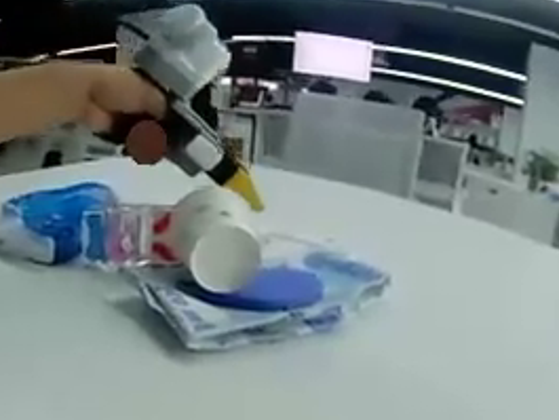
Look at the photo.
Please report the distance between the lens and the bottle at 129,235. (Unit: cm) 39.4 cm
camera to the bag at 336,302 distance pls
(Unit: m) 0.340 m
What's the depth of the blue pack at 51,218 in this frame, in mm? 407 mm
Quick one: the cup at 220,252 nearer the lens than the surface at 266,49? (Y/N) Y
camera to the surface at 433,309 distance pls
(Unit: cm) 41.6 cm
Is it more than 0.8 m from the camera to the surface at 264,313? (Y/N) N
